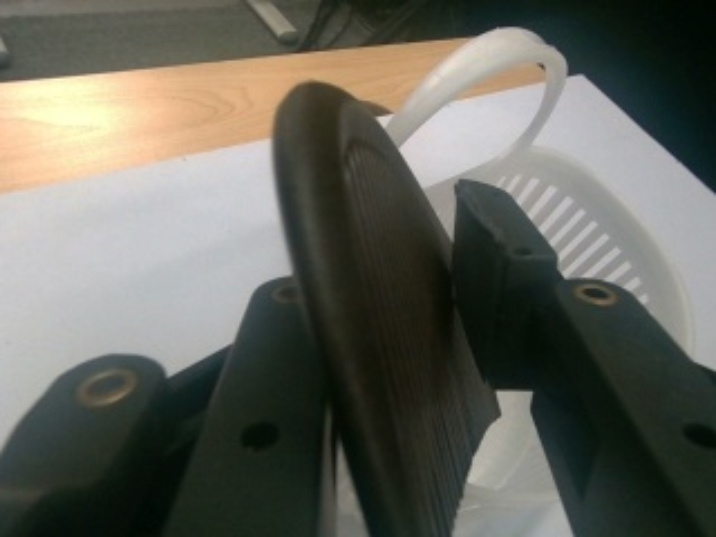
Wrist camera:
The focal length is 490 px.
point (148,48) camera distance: 1.251 meters.
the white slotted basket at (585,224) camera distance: 0.190 meters.
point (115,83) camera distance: 0.298 meters.
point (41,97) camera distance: 0.276 meters.
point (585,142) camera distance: 0.386 meters.
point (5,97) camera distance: 0.269 meters.
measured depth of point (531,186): 0.196 meters.
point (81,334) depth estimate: 0.190 meters.
